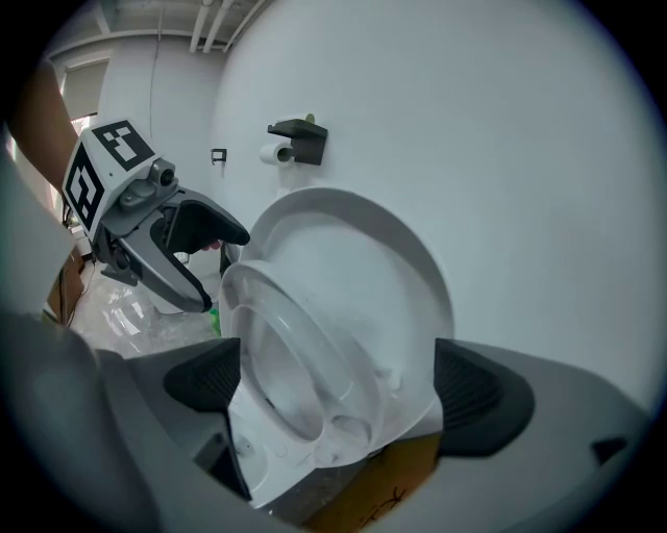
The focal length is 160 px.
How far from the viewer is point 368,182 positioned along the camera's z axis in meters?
0.300

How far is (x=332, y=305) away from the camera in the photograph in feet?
0.643

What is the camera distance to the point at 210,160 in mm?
1445

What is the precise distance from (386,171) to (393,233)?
0.687 feet

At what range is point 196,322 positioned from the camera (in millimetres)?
837

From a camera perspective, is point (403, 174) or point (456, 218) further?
point (403, 174)

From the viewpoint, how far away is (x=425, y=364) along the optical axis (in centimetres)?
12.7

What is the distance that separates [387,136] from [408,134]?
0.042 meters

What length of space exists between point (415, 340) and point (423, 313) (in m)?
0.031

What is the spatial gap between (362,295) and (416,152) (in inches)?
10.23

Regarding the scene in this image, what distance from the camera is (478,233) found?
19.1 cm

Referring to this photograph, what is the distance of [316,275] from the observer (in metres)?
0.206

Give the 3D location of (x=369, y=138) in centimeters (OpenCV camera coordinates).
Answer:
(7.2, -25.7, 26.7)

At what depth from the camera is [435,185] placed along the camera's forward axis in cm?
21.8

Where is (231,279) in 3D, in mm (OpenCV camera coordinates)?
(-115, 17, 157)

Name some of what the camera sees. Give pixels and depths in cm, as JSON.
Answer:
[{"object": "seat", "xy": [280, 364], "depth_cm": 29.4}, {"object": "lid", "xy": [365, 280], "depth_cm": 16.6}]

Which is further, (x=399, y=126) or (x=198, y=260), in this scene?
(x=198, y=260)

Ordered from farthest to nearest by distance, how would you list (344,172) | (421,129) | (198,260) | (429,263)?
(198,260)
(344,172)
(421,129)
(429,263)
